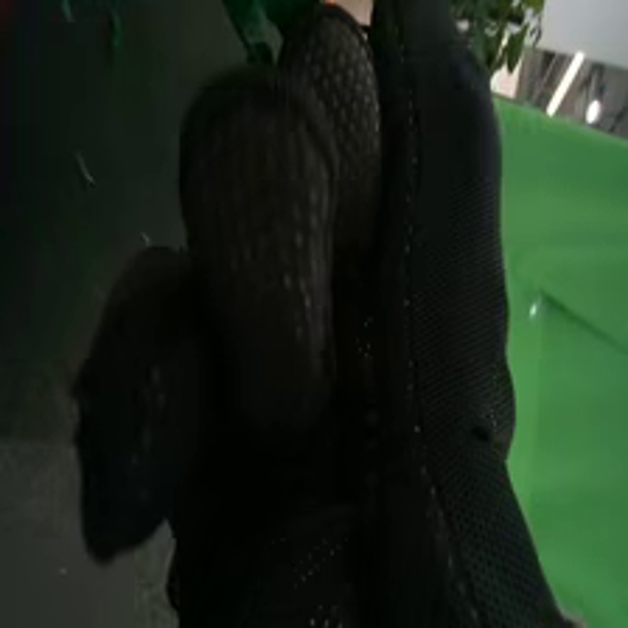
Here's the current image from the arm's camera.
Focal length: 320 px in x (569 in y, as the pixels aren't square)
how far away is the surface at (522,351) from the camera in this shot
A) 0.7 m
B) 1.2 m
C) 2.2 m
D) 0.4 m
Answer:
B
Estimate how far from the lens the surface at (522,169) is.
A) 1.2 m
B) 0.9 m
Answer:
A
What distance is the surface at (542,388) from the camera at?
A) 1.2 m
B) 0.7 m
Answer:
A
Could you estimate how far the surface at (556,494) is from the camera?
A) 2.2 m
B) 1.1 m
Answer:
B
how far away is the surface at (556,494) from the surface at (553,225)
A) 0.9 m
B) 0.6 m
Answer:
B
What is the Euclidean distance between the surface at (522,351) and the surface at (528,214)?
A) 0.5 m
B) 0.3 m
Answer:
B
